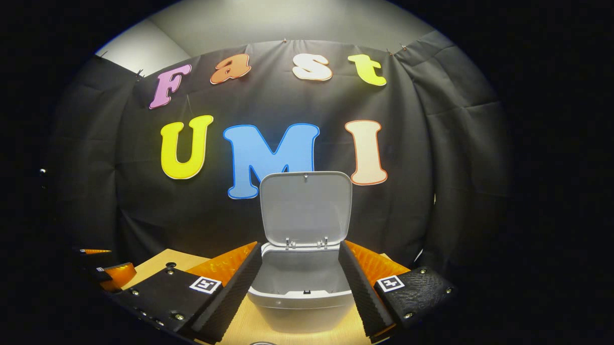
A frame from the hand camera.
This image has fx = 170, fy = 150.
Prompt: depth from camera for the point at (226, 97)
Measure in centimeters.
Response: 58.2 centimeters.

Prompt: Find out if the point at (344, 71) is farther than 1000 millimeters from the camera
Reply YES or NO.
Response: NO.

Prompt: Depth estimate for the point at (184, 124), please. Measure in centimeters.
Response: 52.9 centimeters.

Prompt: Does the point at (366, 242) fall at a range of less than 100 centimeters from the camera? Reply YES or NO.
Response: YES.

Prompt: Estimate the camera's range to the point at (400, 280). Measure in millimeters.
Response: 60 millimeters.

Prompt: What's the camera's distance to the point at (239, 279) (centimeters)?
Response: 7.8 centimeters.

